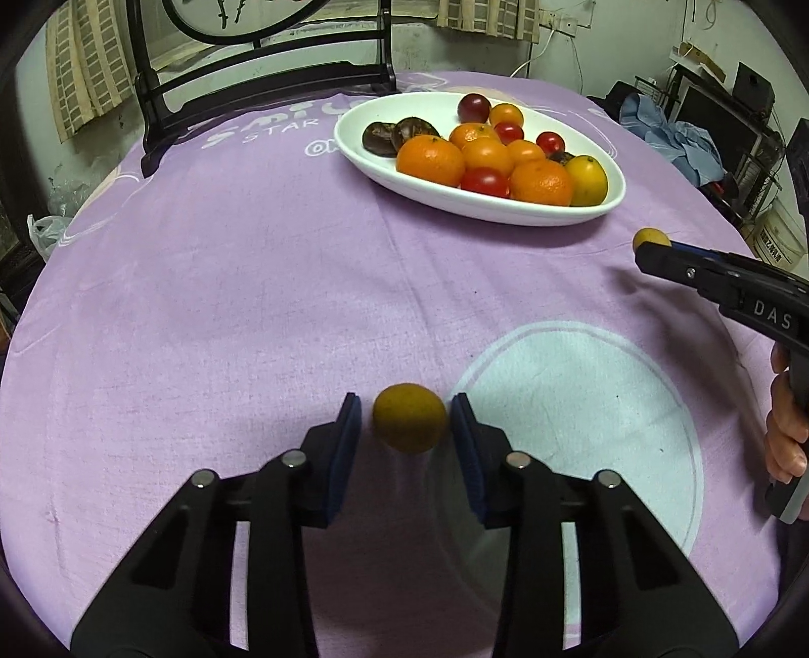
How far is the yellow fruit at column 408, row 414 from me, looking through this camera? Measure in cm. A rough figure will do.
That's 11 cm.
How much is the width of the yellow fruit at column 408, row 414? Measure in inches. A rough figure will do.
About 1 in, judging by the image.
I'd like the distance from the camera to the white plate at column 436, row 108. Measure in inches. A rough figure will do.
11 in, roughly.
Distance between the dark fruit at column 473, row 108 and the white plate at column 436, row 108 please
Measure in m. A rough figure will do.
Approximately 0.05 m.
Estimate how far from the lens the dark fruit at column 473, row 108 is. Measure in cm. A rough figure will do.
Looks like 27 cm.
